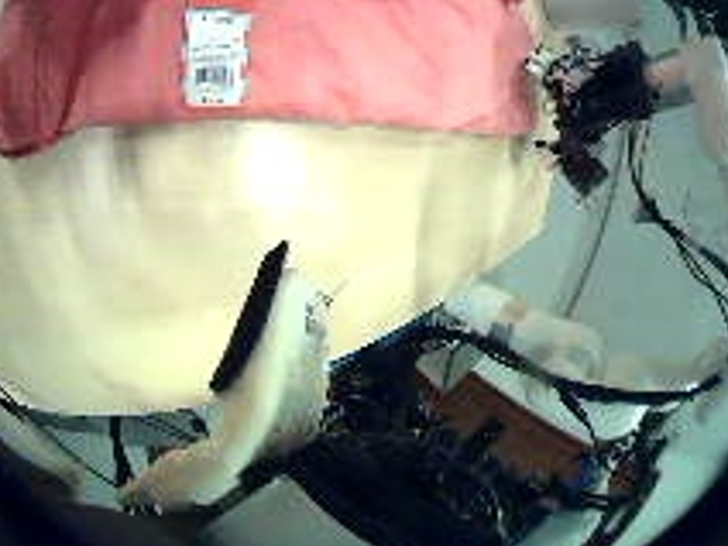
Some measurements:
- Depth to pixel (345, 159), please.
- About 8.6 in
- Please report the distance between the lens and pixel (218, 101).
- About 4.8 in
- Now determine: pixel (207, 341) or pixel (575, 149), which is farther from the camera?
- Pixel (575, 149)
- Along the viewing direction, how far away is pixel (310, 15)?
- About 4.5 in
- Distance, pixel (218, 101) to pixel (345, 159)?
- About 4.9 in
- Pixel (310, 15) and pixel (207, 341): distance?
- About 11.9 in
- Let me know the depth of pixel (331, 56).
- About 5.5 in
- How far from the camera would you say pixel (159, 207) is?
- About 6.2 in
